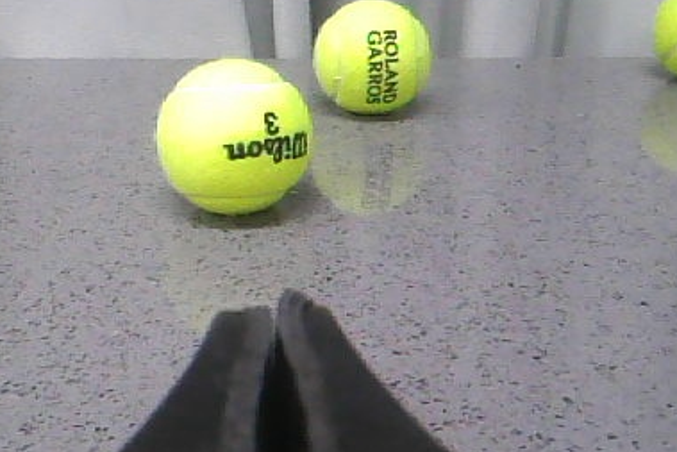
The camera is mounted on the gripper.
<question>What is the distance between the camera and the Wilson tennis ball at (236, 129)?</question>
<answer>35.5cm</answer>
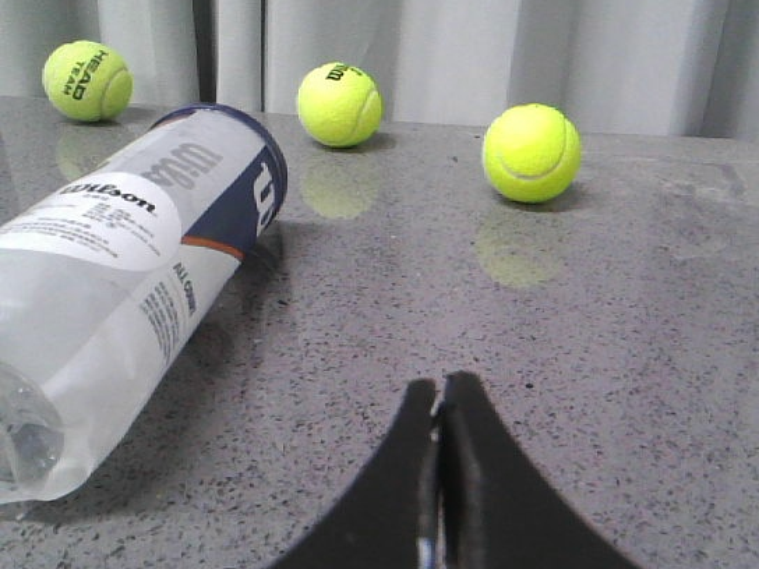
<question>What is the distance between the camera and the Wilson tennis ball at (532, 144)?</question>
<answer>44.1cm</answer>
